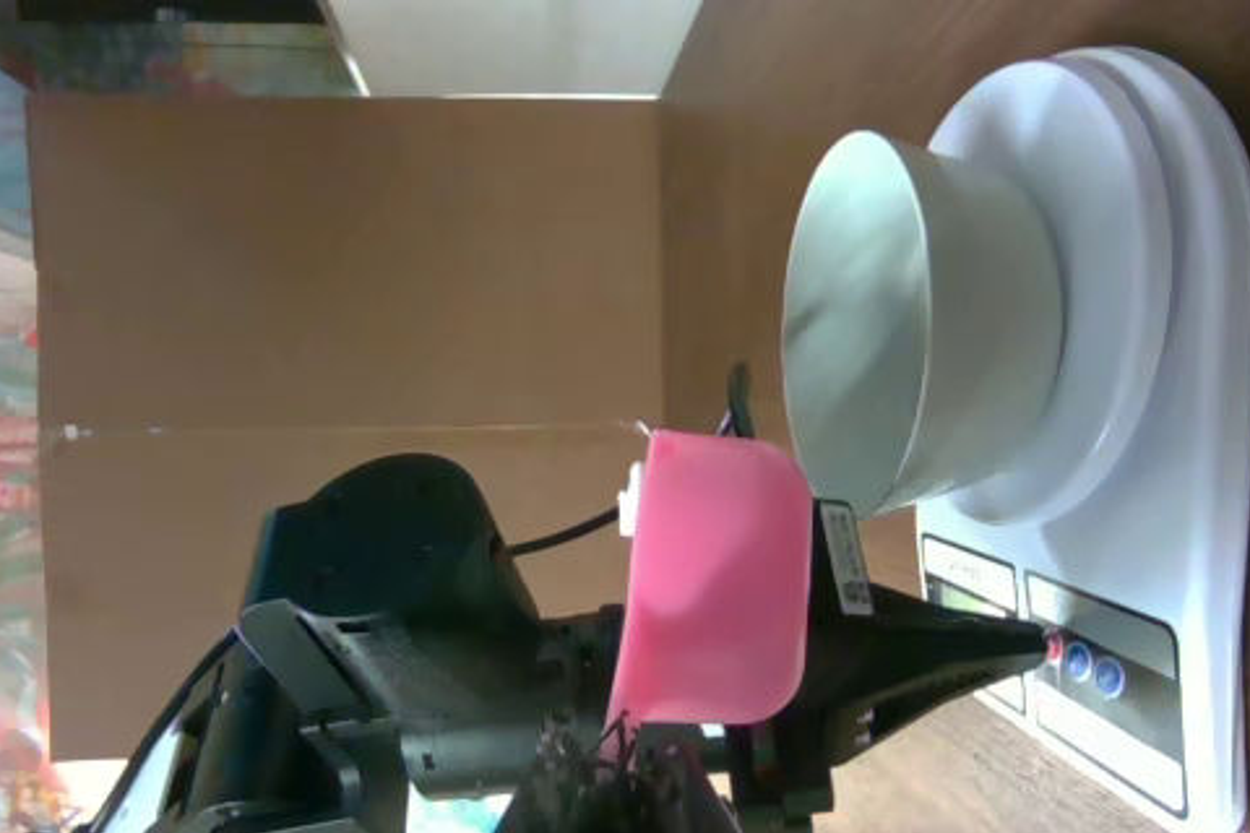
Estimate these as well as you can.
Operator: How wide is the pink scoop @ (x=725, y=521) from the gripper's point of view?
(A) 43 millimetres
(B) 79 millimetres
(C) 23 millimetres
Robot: (C) 23 millimetres
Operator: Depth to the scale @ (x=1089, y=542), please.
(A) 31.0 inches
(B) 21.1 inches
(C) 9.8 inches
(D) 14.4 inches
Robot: (C) 9.8 inches
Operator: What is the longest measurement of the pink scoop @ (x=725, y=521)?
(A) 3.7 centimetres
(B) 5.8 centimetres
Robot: (A) 3.7 centimetres
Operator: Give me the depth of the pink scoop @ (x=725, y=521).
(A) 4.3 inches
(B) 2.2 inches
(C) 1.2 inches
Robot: (A) 4.3 inches
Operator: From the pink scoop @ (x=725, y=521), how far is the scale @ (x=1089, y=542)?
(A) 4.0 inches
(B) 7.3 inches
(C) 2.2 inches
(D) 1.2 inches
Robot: (B) 7.3 inches
